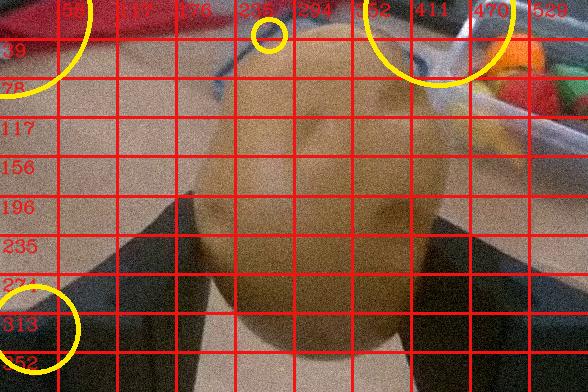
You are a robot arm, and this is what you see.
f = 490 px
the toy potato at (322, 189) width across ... 4.2 cm.
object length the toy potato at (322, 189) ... 6.1 cm.
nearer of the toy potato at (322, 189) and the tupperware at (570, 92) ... The toy potato.
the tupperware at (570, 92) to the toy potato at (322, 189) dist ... 43.9 cm.
